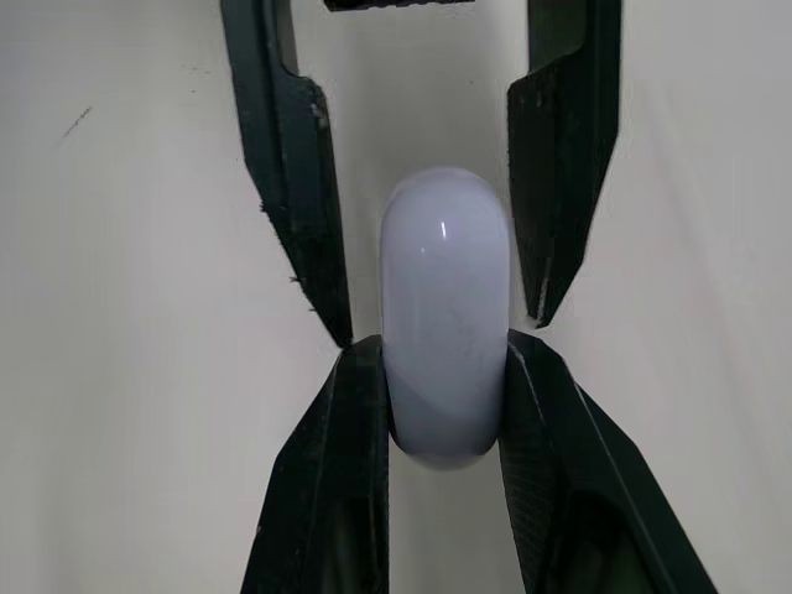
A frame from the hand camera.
How wide does the hand have to open to take the white earbud seen at 443,244?
A: 3.0 cm
B: 2.0 cm
=> B
How big is the white earbud seen at 443,244 along its longest side?
A: 3.2 cm
B: 2.1 cm
C: 4.9 cm
D: 7.4 cm
=> C
